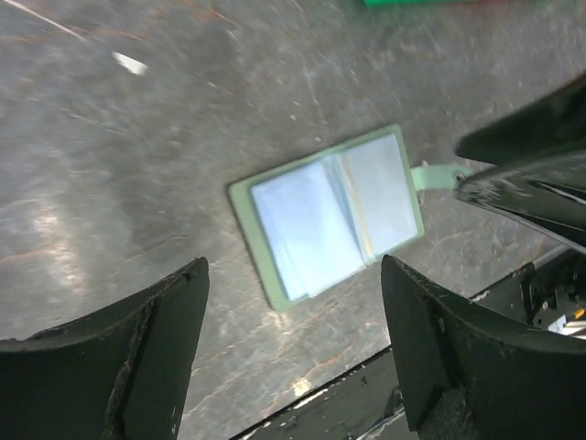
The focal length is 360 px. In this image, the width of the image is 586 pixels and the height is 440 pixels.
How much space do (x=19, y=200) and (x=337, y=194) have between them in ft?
0.68

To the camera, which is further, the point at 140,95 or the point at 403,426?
the point at 403,426

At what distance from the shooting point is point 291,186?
10.60 inches

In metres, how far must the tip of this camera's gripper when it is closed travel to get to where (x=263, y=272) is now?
0.12

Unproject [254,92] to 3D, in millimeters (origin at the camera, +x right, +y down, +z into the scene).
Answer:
(-32, -92, 255)

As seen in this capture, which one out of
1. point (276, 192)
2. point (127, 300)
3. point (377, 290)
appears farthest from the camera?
point (377, 290)

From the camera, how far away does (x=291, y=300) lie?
0.927ft

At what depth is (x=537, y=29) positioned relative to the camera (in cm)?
37.9

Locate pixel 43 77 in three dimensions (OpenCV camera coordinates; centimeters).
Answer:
(-14.5, -8.2, 20.2)

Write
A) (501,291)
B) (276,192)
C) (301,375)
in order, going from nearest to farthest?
(276,192) < (301,375) < (501,291)

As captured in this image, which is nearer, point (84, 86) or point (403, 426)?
point (84, 86)

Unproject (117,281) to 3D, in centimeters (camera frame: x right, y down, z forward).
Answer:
(-11.6, 3.9, 22.9)

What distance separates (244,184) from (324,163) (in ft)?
0.21

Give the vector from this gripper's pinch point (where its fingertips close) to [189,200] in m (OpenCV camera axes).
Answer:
(-0.072, -0.034, 0.094)

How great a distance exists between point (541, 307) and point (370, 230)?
0.27 meters

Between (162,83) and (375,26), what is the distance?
0.588ft

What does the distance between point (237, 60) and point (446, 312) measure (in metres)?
0.22

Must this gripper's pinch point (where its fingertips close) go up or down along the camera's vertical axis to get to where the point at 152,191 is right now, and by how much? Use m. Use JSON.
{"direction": "up", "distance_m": 0.039}

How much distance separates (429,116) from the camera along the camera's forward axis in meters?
0.33

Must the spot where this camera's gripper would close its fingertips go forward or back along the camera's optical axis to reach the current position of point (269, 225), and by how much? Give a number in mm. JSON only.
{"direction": "forward", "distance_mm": 117}

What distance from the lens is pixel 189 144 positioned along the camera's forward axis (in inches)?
9.44

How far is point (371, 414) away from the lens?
0.33 metres

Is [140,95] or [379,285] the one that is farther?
[379,285]

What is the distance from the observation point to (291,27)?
262 millimetres

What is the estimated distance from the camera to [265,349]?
10.93 inches

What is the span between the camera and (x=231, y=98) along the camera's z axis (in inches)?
9.79

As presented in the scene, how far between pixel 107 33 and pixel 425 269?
31.2 centimetres
